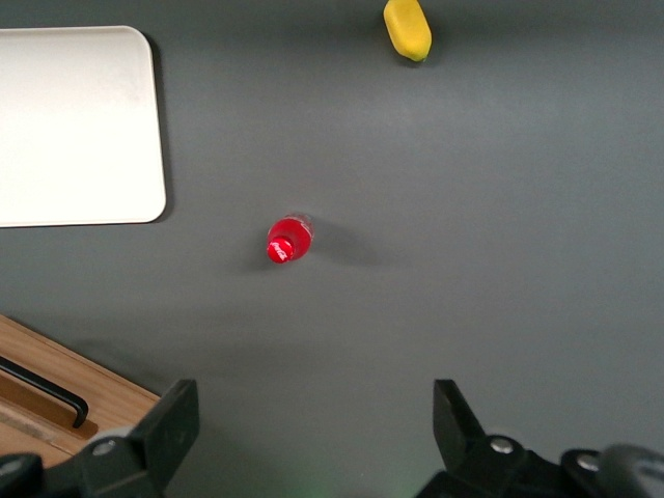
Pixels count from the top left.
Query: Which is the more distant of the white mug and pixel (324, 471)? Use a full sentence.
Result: I don't see any white mug in this image.
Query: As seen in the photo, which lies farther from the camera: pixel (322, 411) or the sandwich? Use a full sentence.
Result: There isn't a sandwich in this view.
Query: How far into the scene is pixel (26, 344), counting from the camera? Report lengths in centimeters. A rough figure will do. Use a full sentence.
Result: Pixel (26, 344) is at a depth of 58 cm.
